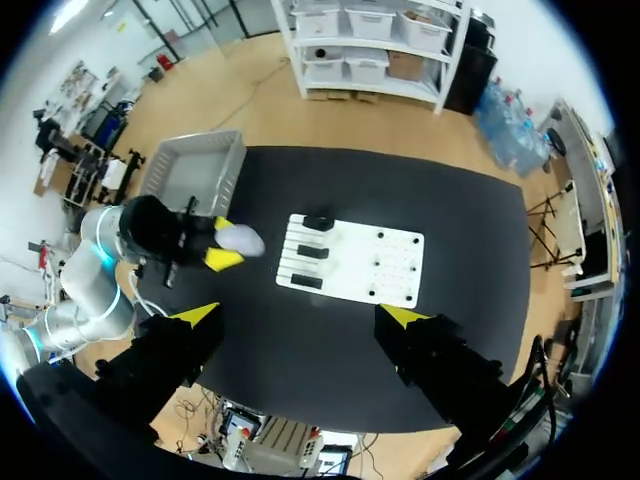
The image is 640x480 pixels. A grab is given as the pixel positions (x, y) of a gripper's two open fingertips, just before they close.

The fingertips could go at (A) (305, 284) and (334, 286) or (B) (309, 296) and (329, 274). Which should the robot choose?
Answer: B

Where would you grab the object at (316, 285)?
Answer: [[308, 297], [317, 266]]

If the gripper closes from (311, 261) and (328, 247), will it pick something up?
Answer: No

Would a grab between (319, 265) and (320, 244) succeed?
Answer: Yes

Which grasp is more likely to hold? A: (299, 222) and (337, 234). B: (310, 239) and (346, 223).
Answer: A

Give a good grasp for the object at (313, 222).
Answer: [[317, 236], [321, 215]]

